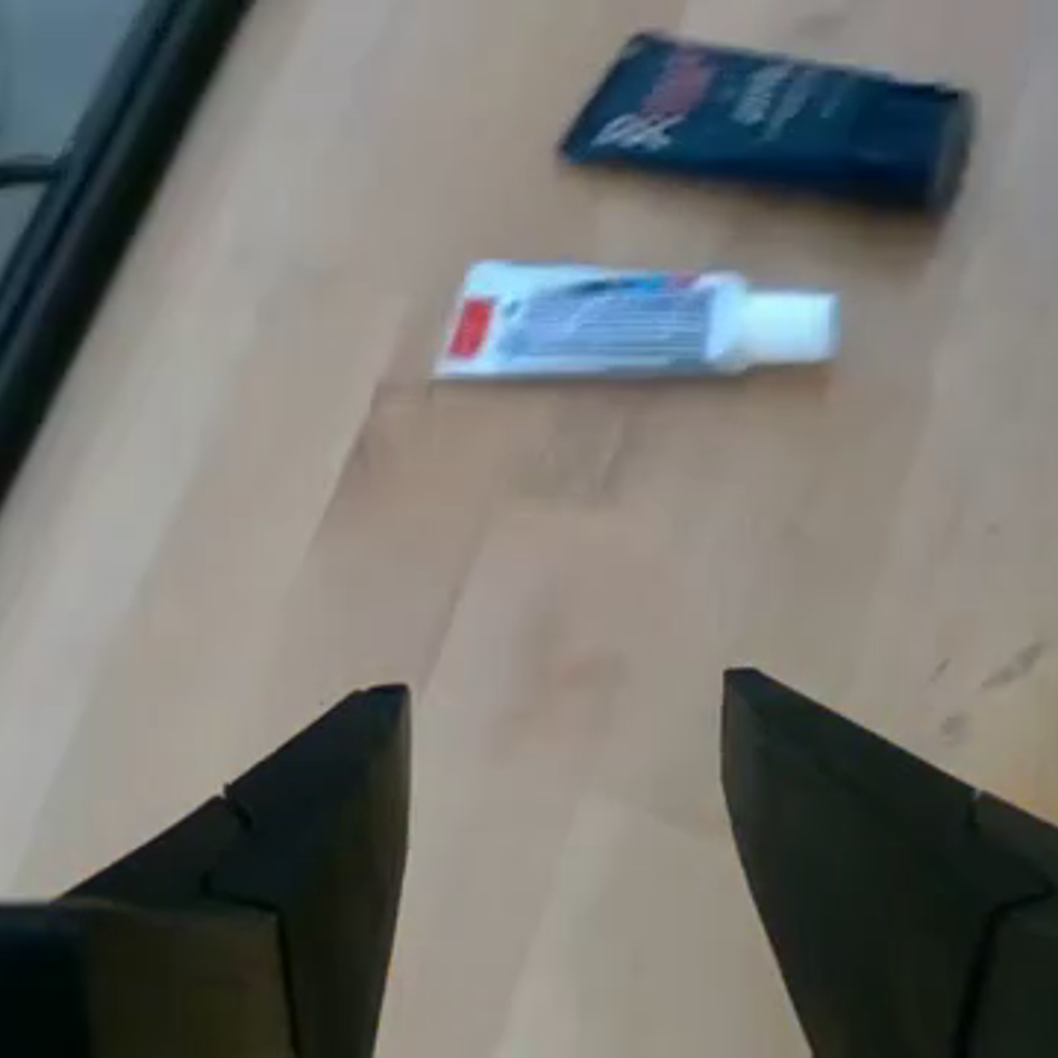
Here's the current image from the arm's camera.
How long would the dark tube @ (768, 130) be if I held it up to a ruler? Give it in inches. Just the number.

4.1

What width must the gripper clear to close on the dark tube @ (768, 130)? Give it in inches. Just the number.

1.3

Tell me the distance between the camera and the dark tube @ (768, 130). Give it in inches. Just the number.

9.3

Work out how far the white tube @ (627, 324) is from the camera's viewpoint. Give it in inches. Just the number.

9.3

